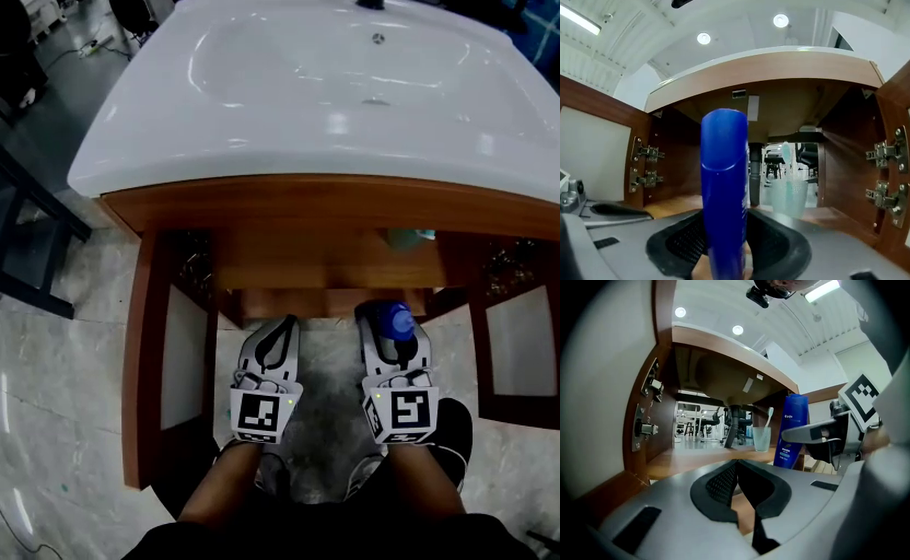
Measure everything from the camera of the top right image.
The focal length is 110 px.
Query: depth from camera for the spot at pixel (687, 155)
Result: Approximately 43.7 cm
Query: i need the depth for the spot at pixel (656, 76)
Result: Approximately 316.0 cm
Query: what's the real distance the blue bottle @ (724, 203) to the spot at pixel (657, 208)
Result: Approximately 29.9 cm
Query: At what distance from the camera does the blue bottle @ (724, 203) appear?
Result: Approximately 6.9 cm
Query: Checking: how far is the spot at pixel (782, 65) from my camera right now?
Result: Approximately 15.4 cm
